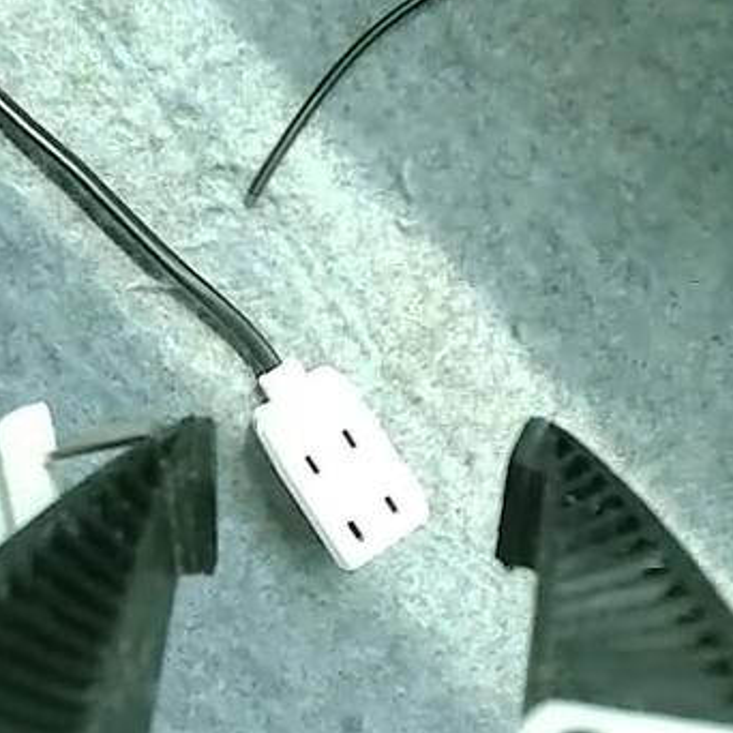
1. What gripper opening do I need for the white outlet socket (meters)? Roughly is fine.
About 0.03 meters, judging by the image.
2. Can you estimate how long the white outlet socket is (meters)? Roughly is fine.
0.06 meters.
